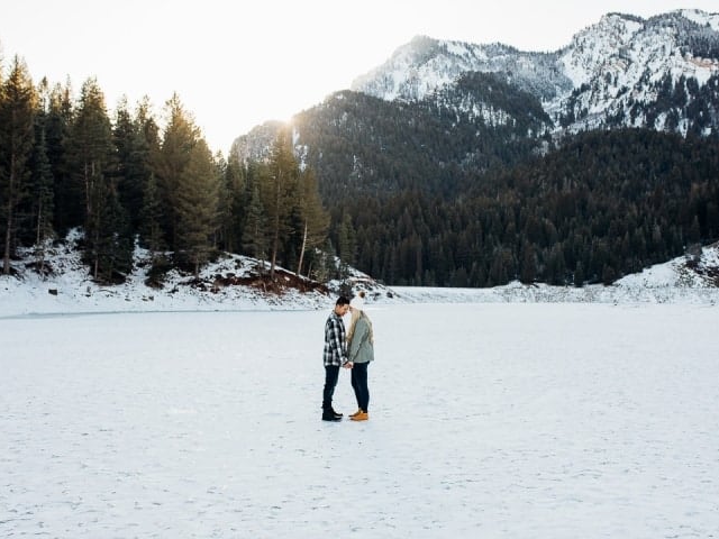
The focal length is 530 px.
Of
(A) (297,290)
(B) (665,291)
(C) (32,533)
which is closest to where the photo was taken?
(C) (32,533)

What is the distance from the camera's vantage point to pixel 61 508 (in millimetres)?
5568

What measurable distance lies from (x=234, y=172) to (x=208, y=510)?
6493cm

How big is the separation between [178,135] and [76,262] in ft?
54.5

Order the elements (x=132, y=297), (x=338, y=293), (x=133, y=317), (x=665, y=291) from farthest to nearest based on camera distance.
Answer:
(x=665, y=291) → (x=338, y=293) → (x=132, y=297) → (x=133, y=317)

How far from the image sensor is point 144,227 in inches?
2029

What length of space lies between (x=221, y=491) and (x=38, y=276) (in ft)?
143

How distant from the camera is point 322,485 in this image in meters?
6.36

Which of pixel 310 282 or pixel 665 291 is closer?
pixel 310 282

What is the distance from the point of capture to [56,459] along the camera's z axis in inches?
284

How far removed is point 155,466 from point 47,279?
4210 centimetres

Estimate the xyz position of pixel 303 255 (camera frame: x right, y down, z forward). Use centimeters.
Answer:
(-659, -166, 6241)

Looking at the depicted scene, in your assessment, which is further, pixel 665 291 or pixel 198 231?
pixel 665 291

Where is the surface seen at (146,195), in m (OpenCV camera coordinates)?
(-20.04, -6.92, 49.40)

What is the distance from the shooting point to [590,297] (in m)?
79.0

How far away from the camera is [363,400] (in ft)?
32.4

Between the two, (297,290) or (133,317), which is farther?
(297,290)

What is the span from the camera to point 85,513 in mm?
5434

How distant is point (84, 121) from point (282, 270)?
23.2 m

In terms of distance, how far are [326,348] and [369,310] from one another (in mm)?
44839

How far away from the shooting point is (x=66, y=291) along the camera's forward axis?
140ft

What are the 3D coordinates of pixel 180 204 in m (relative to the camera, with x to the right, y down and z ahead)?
(-17.81, -6.41, 52.23)

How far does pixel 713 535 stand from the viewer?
5.04 metres
